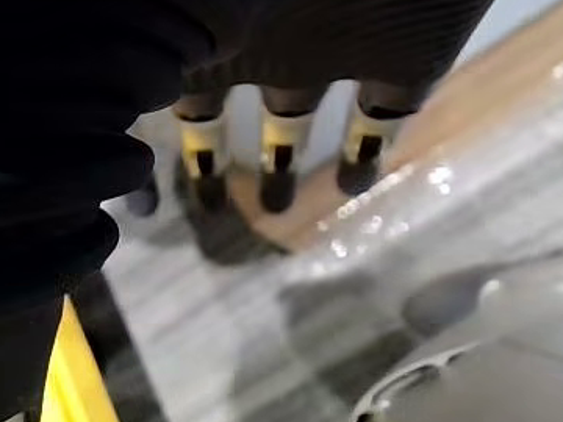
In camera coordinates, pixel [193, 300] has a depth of 0.624 m.
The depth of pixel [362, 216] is 0.586 m.
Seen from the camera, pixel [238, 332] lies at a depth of 0.602 m.
